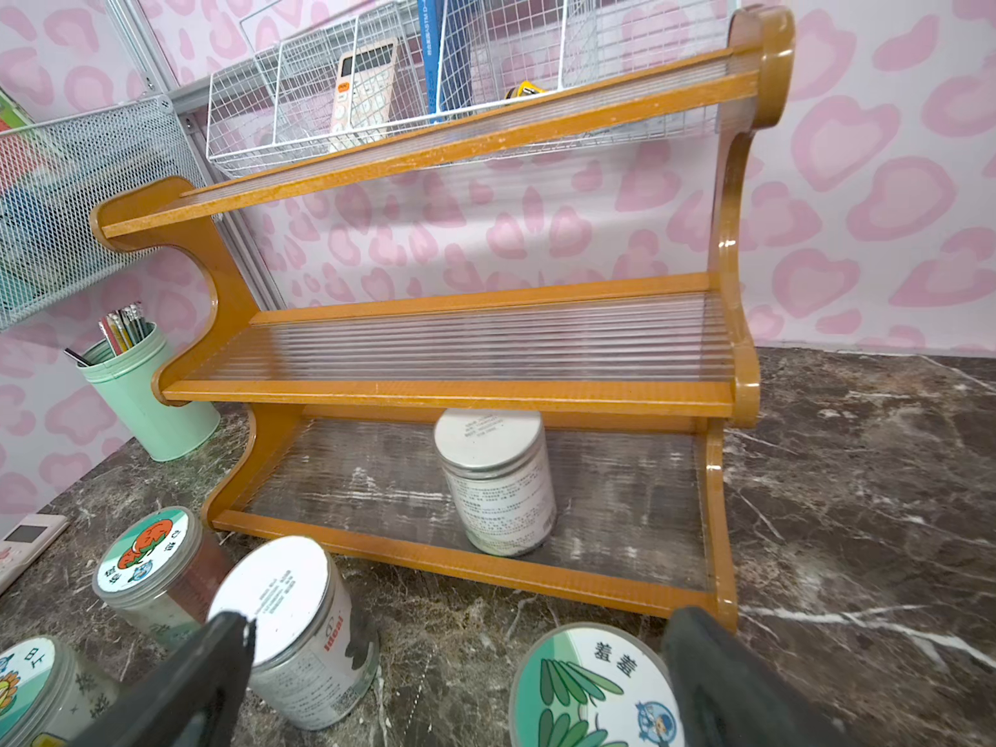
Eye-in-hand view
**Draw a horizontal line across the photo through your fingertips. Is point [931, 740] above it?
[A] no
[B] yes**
[A] no

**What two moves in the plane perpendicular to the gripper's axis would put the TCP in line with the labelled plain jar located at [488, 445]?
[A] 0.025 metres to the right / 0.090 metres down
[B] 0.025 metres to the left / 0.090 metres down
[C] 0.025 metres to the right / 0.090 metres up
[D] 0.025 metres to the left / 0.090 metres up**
[A] 0.025 metres to the right / 0.090 metres down

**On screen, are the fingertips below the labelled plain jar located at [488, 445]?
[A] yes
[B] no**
[A] yes

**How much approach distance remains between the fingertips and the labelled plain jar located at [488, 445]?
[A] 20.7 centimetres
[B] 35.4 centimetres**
[A] 20.7 centimetres

